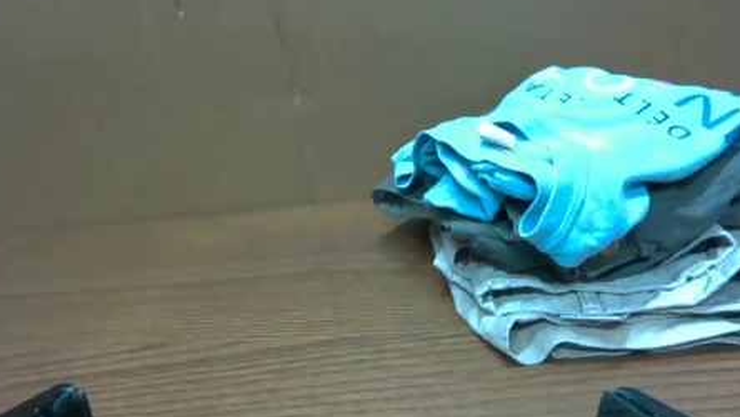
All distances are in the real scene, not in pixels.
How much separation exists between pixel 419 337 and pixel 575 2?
1.193ft

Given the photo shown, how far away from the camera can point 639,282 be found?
1.226 ft

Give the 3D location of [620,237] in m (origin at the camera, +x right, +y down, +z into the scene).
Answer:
(0.164, 0.019, 0.363)

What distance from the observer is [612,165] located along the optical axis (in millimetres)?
341

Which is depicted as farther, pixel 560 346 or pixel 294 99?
pixel 294 99

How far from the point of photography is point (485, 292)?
1.275 ft

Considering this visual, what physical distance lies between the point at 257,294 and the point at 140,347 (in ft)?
0.35

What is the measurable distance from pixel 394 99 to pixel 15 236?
0.51 metres

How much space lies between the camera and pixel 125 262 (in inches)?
22.07

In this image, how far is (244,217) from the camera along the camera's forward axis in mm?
635

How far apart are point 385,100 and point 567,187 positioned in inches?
11.70

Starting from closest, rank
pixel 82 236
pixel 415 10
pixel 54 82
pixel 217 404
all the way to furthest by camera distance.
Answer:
pixel 217 404, pixel 415 10, pixel 54 82, pixel 82 236

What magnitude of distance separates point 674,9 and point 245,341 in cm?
50.5

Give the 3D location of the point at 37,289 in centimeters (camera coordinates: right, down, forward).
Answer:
(-33.8, 8.2, 52.9)

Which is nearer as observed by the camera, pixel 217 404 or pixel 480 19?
pixel 217 404

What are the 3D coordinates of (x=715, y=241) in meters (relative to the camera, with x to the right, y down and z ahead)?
(0.236, 0.022, 0.379)

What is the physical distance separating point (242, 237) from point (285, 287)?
12.5 centimetres

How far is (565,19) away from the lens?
544mm

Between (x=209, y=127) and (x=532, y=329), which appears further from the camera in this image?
(x=209, y=127)

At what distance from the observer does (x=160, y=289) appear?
50.5 cm

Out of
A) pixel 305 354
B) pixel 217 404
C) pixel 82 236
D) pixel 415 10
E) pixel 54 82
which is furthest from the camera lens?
pixel 82 236

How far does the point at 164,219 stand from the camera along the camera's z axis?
65.7 centimetres

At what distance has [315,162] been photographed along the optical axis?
0.62 m
